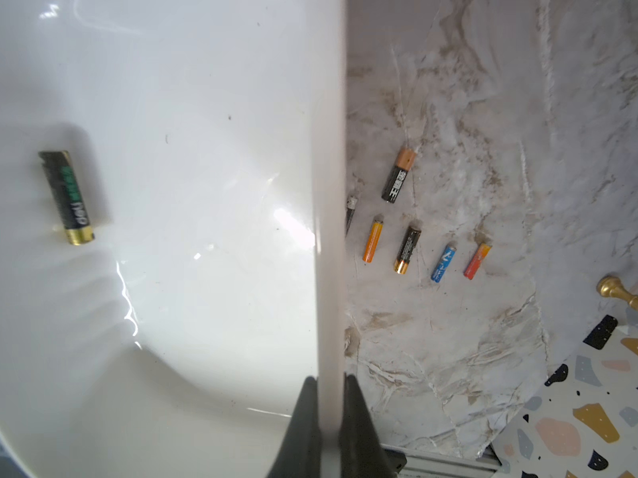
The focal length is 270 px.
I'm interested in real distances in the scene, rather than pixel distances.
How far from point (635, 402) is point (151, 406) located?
0.614m

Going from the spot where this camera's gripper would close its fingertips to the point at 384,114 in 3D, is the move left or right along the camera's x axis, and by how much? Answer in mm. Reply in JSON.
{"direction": "right", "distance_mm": 54}

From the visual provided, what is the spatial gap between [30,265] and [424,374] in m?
0.407

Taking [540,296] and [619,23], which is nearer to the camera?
[619,23]

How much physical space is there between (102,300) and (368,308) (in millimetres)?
246

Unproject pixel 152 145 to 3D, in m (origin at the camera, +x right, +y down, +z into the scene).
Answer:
(-0.078, -0.041, 0.130)

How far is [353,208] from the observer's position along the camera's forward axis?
26.1cm

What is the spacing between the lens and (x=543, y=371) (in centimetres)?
40.5

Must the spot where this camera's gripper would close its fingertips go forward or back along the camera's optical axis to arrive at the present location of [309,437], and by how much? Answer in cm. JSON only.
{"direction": "back", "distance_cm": 2.9}

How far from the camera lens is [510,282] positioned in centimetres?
32.9

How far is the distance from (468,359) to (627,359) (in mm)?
263

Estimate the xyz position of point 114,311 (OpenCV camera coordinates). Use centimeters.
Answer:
(-12.0, 4.0, 16.5)

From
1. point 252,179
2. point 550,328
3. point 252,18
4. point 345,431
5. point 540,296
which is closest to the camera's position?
point 345,431

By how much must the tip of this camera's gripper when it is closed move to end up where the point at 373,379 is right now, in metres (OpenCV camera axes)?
(0.069, 0.129, 0.269)

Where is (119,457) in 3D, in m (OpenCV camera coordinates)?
(-0.103, 0.105, 0.145)

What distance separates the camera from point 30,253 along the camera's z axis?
127mm

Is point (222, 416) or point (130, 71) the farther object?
point (222, 416)

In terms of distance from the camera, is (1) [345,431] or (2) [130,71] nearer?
(1) [345,431]

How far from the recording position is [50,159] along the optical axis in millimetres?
129

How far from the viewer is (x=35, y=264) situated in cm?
12.9

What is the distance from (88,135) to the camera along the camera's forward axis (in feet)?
0.431

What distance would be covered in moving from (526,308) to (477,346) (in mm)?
81

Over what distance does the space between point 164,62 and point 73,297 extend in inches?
4.70

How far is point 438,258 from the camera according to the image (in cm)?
30.2

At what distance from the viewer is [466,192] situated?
0.276m

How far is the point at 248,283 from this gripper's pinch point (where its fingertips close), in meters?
0.075

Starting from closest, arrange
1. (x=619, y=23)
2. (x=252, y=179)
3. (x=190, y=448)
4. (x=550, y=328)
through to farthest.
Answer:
(x=252, y=179)
(x=190, y=448)
(x=619, y=23)
(x=550, y=328)
